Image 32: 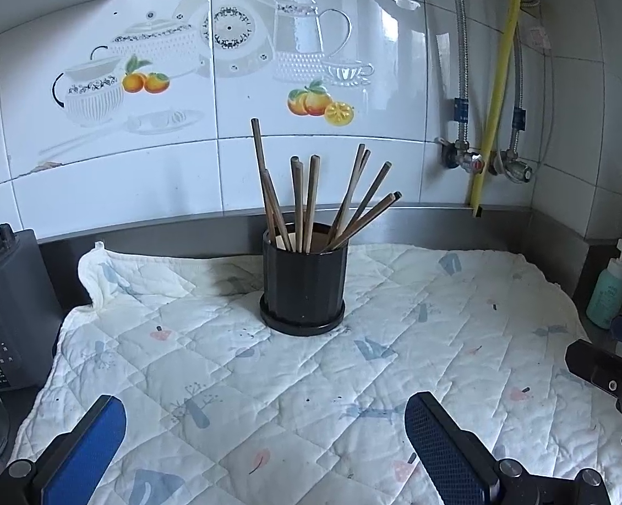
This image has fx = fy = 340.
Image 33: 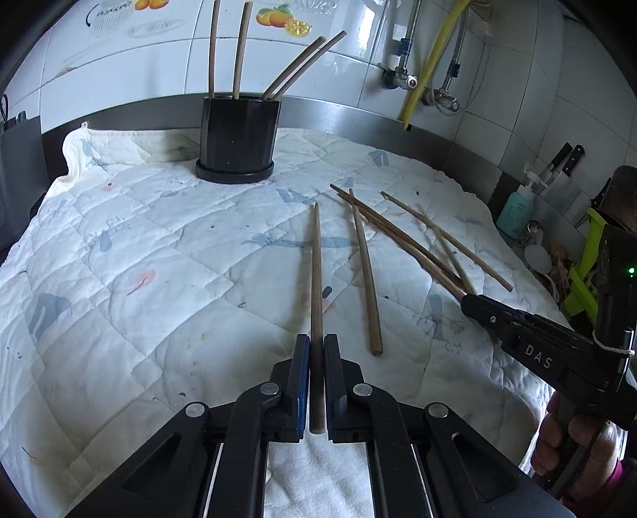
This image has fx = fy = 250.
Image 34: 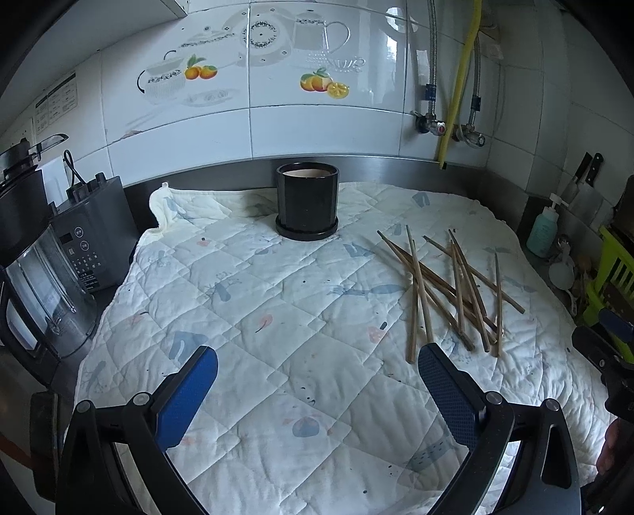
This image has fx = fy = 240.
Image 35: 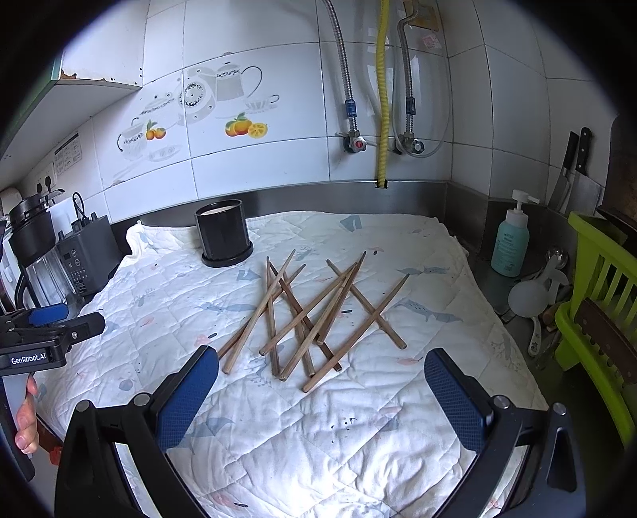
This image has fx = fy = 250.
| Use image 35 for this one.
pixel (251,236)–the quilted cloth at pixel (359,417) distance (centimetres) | 47.1 |
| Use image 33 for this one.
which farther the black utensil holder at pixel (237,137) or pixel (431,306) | black utensil holder at pixel (237,137) |
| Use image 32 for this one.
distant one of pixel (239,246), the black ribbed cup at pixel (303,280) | pixel (239,246) |
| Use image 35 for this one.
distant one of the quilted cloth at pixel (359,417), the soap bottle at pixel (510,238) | soap bottle |
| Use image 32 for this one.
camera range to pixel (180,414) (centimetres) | 28.0 |
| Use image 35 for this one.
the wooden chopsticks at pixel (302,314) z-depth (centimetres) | 30.0 |
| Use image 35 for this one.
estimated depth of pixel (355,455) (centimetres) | 15.8 |
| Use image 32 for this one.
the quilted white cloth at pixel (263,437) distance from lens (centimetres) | 26.8 |
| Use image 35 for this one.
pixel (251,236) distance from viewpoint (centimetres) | 55.8 |
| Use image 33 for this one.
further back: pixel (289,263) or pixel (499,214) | pixel (499,214) |
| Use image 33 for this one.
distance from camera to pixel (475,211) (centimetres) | 40.0 |
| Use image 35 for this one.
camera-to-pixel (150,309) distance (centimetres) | 34.8 |
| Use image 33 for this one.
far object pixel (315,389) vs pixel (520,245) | pixel (520,245) |
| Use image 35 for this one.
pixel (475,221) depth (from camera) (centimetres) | 45.1 |
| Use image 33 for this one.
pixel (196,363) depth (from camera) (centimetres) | 11.5 |
